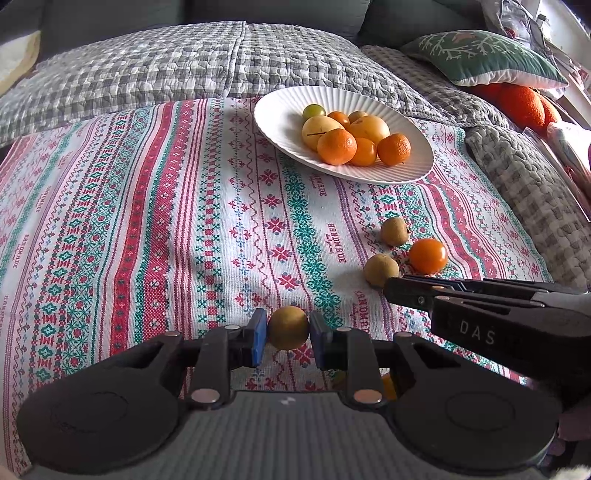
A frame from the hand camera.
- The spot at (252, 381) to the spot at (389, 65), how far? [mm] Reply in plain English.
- A straight line from the spot at (252, 381) to the spot at (389, 65) would be 766 millimeters long.
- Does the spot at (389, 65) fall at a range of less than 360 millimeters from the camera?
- no
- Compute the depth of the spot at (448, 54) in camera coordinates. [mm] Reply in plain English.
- The z-distance from the camera to the spot at (448, 54) is 418 millimeters.
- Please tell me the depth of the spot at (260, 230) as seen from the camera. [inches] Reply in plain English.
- The spot at (260, 230) is at a depth of 8.9 inches.
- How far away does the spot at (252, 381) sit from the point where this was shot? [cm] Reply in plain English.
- The spot at (252, 381) sits 15.2 centimeters from the camera.
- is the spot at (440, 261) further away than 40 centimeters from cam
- no
